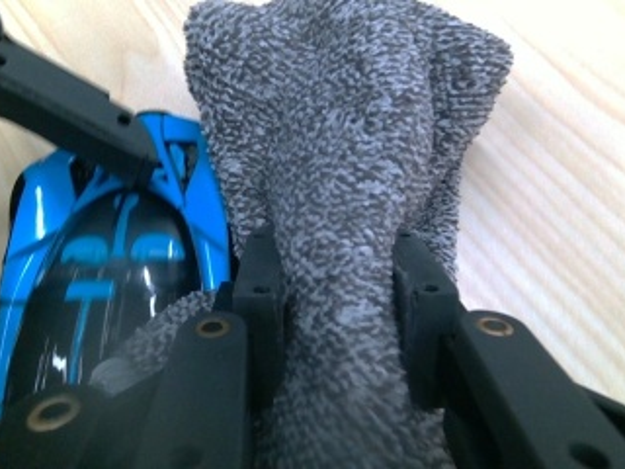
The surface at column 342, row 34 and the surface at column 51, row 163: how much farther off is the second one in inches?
It's 1.5 inches farther away.

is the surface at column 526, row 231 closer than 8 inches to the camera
Yes.

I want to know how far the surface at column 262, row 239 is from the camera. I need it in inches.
Roughly 3.4 inches from the viewpoint.

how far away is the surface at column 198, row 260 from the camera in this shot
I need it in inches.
It's roughly 4.3 inches from the lens.

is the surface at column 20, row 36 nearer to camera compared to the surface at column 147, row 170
No.

